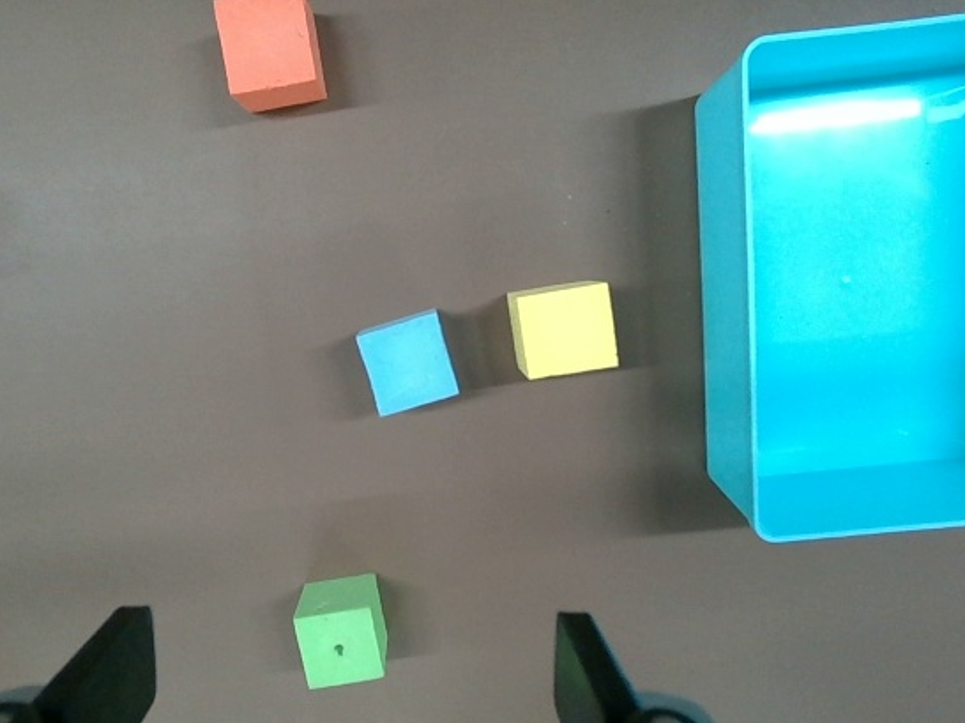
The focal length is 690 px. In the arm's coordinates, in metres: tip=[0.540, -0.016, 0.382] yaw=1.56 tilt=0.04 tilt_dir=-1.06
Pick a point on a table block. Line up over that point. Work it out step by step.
Table block: at (564, 331)
Going straight down, the gripper lands at: (402, 398)
Offset right in the picture ≈ 0.114 m
Offset up in the picture ≈ 0.047 m
Picture right, in the arm's axes = (cos(yaw), sin(yaw)) = (cos(1.56), sin(1.56)) = (0.011, 1.000)
Picture up, in the arm's axes = (-sin(yaw), cos(yaw)) = (-1.000, 0.011)
Move = offset right · picture right + offset up · picture up = 0.114 · (0.011, 1.000) + 0.047 · (-1.000, 0.011) = (-0.046, 0.115) m
Target = tip + move = (0.540, -0.016) + (-0.046, 0.115) = (0.494, 0.099) m
Distance to move = √((-0.046)² + 0.115²) = 0.124 m
Lined up to begin with (within 0.02 m)? 0.124 ≥ 0.02, so no
